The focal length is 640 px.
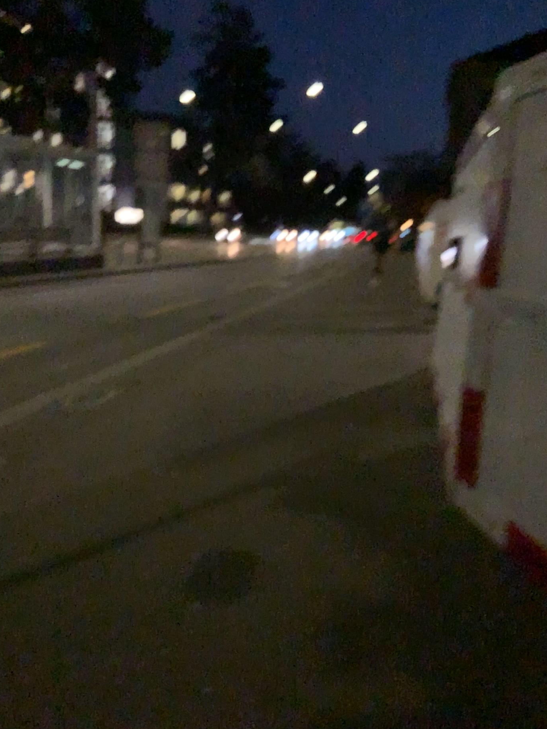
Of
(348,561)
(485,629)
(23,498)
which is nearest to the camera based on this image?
(485,629)

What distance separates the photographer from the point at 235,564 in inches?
103

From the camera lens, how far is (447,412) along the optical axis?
4.39 m

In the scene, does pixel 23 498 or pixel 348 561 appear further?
pixel 23 498

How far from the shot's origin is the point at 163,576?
8.22 ft

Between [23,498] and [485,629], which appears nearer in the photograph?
[485,629]

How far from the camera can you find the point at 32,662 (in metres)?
2.00

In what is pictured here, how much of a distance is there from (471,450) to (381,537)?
724 millimetres

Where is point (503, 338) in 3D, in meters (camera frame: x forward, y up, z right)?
(2.94, 0.12, 1.06)

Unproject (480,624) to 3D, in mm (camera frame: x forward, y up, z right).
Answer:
(2291, -921, 732)

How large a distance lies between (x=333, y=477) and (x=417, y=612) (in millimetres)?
1303

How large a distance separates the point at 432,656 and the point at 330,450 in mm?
1988

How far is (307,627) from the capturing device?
2.24 metres

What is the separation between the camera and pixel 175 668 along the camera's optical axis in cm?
200

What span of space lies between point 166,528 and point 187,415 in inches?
71.4

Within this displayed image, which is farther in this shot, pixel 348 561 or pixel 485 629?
pixel 348 561

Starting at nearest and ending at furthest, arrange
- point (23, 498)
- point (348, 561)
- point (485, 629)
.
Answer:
point (485, 629)
point (348, 561)
point (23, 498)

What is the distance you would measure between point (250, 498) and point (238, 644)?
3.87 ft

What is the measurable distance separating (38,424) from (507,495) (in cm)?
301

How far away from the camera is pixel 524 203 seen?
2827mm

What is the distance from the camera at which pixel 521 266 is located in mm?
2823

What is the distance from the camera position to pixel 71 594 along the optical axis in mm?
2368

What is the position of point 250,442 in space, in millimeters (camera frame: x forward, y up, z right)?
(4146, -501, -149)
